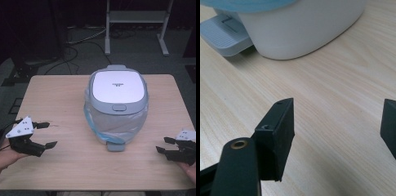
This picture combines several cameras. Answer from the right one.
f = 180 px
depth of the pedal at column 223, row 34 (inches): 7.7
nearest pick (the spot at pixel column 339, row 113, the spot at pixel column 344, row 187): spot at pixel column 344, row 187
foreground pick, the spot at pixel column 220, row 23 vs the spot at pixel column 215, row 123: spot at pixel column 215, row 123
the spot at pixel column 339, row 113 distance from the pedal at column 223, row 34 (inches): 5.7
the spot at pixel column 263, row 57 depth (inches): 8.2
